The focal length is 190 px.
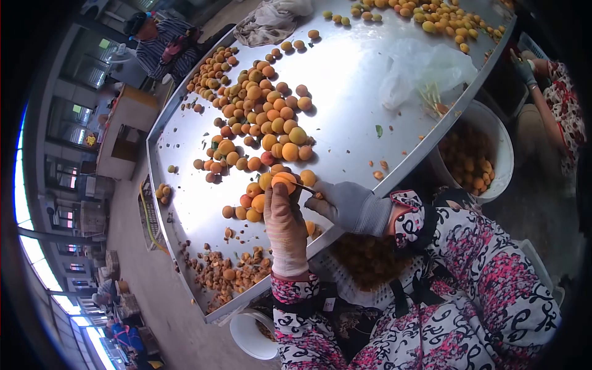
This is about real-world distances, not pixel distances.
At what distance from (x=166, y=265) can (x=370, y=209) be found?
1.860 meters

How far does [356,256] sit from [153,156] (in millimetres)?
1150

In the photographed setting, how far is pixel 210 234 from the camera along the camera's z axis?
55.4 centimetres

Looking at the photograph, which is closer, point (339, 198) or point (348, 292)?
point (339, 198)

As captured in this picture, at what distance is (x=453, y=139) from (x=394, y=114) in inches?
11.47

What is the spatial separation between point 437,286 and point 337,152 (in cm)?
39.4

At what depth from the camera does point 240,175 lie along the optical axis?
0.543 metres

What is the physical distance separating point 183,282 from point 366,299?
68.4 cm

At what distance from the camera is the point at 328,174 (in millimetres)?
445

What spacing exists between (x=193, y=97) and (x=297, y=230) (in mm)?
886

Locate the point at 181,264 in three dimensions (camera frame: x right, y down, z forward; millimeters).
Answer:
(-481, 295, 585)

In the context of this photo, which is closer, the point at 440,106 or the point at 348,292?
the point at 440,106

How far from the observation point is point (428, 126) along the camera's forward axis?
0.361 meters

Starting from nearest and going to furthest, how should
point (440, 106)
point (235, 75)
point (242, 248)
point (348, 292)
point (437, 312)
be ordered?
point (437, 312), point (440, 106), point (242, 248), point (348, 292), point (235, 75)

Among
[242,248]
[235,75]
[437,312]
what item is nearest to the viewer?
[437,312]

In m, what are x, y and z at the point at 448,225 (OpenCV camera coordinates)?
(0.201, 0.050, 0.205)

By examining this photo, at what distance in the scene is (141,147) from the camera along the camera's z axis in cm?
201.1

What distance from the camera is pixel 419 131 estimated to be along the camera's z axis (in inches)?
14.39

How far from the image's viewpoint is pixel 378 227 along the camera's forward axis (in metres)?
0.243

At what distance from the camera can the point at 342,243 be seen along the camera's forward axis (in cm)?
70.9

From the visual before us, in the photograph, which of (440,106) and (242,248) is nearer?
(440,106)

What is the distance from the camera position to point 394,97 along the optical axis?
38.5cm

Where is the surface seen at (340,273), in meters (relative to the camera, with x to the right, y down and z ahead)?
(0.133, 0.306, 0.636)
